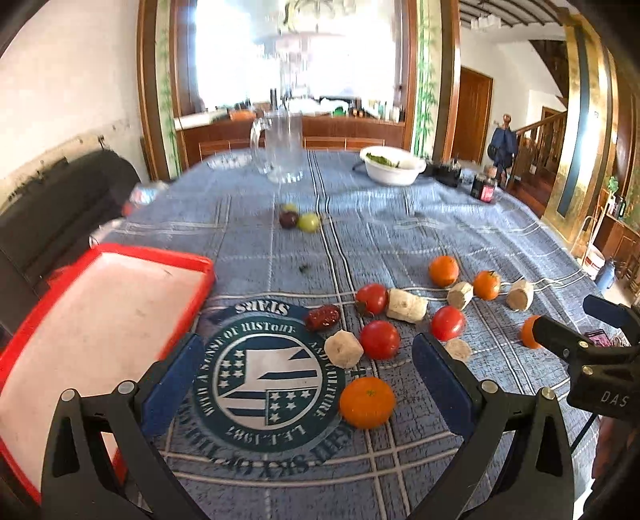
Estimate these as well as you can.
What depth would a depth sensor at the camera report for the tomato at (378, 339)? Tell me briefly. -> Its depth is about 17.1 cm.
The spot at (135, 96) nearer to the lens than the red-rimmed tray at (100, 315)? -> no
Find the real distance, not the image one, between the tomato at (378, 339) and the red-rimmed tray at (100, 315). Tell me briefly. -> I'd say 27.4 cm.
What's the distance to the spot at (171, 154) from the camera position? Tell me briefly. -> About 131.0 cm from the camera.
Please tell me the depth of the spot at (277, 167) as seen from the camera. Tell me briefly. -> About 47.6 cm.
